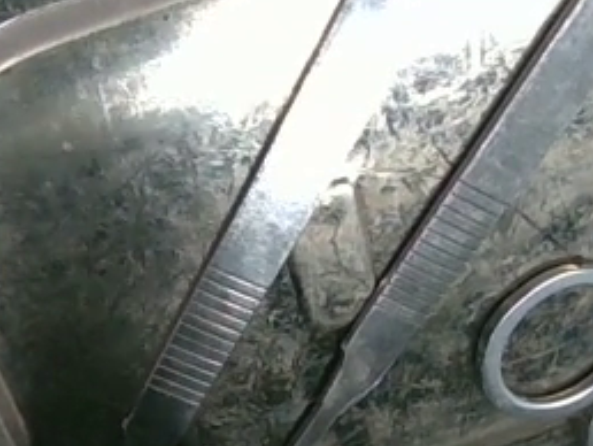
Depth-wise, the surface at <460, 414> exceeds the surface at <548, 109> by 0.021 m.
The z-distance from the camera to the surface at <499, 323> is 0.149 m.
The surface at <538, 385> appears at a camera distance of 0.159 m.
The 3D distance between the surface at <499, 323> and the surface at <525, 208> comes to 0.019 m.
